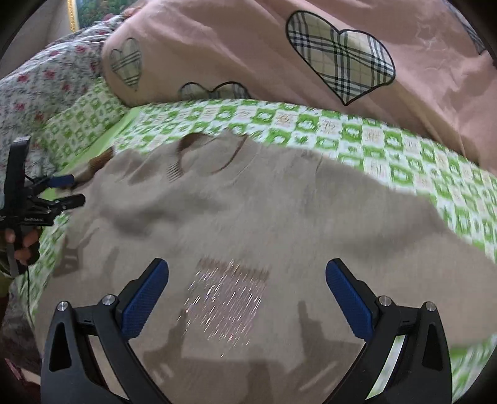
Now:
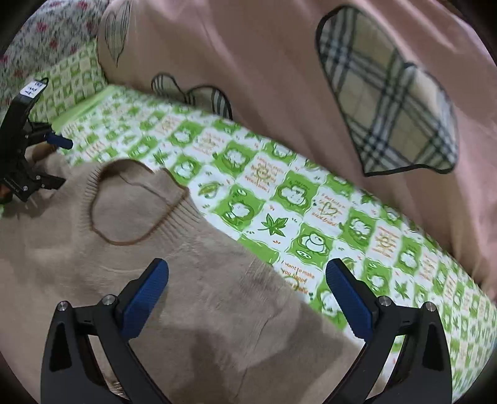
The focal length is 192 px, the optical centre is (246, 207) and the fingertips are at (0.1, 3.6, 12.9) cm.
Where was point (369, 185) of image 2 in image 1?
[350, 109]
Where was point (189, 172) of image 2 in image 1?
[240, 130]
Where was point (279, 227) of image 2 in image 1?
[304, 140]
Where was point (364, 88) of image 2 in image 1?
[323, 54]
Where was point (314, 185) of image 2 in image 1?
[316, 117]
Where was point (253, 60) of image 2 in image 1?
[254, 59]
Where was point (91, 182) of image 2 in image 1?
[171, 153]
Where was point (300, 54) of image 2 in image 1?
[281, 47]
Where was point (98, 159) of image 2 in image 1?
[165, 144]
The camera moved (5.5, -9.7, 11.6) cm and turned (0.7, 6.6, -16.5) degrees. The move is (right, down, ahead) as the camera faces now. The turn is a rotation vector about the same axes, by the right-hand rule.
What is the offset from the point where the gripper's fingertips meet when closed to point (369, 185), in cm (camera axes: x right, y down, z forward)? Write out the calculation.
Same point in image 1: (350, 109)
Lens distortion: too large to triangulate
Estimated depth ≈ 19.5 cm
Right of the camera ≈ 14.7 cm
Down from the camera ≈ -2.6 cm
From the fingertips = (right, down, depth) − fingertips = (14.7, -2.6, 19.5) − (0.1, 3.6, 12.9) = (14.6, -6.2, 6.6) cm
Would closing now pinch that exact spot? no
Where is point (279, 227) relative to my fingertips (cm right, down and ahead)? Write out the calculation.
Same point in image 1: (304, 140)
Lens distortion: too large to triangulate
Estimated depth ≈ 18.4 cm
Right of the camera = (x − centre x) × depth / focal length = (279 − 246) × 18.4 / 192 = 3.2 cm
Down from the camera = (y − centre y) × depth / focal length = (227 − 207) × 18.4 / 192 = 1.9 cm
From the fingertips = (right, down, depth) − fingertips = (3.2, 1.9, 18.4) − (0.1, 3.6, 12.9) = (3.1, -1.7, 5.5) cm
Would closing now pinch that exact spot? no
